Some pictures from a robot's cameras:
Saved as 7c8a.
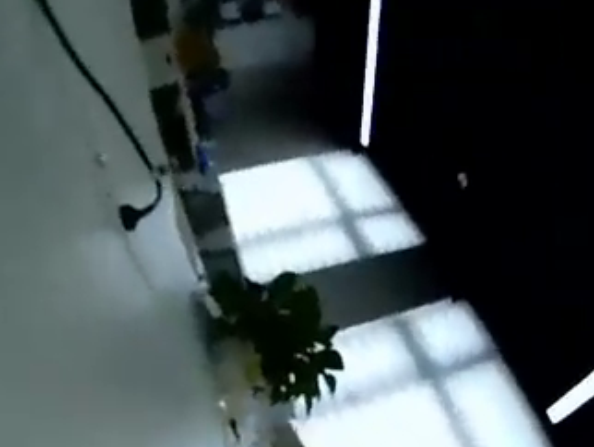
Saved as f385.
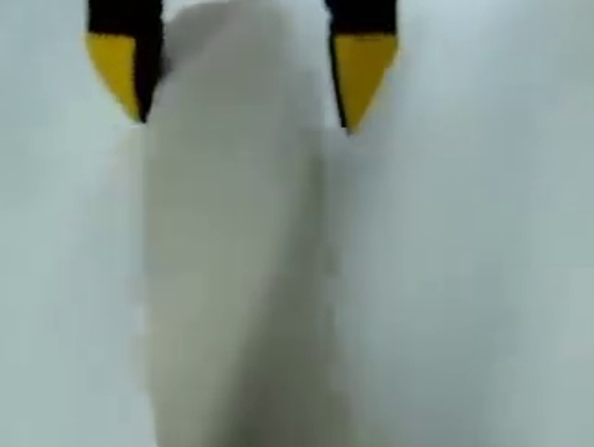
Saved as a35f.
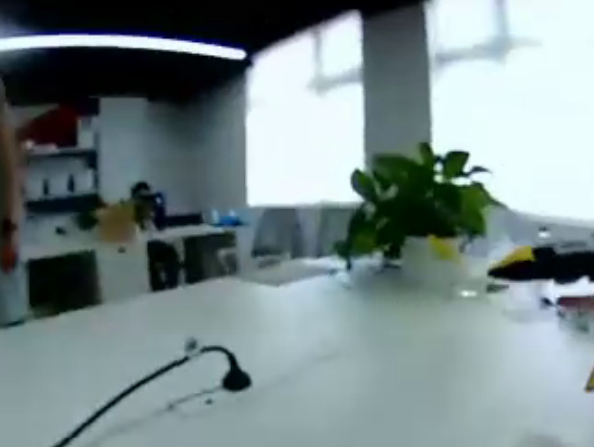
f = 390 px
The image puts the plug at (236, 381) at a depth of 0.4 metres.
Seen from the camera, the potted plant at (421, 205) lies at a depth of 0.9 metres.
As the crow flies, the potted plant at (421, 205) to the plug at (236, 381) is 0.7 metres.
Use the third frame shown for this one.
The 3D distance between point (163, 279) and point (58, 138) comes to 2.4 metres.
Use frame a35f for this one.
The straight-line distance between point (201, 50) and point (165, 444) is 4.0 metres.
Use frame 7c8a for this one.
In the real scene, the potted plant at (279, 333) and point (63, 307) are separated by 0.8 metres, point to point.
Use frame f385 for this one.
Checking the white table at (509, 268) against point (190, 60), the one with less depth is the white table at (509, 268).
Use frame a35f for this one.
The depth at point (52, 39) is 2.7 metres.
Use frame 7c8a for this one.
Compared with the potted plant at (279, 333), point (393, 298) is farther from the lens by 2.1 metres.
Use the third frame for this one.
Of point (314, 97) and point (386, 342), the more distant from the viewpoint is point (314, 97).
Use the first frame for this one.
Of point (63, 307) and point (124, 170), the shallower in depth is point (63, 307).
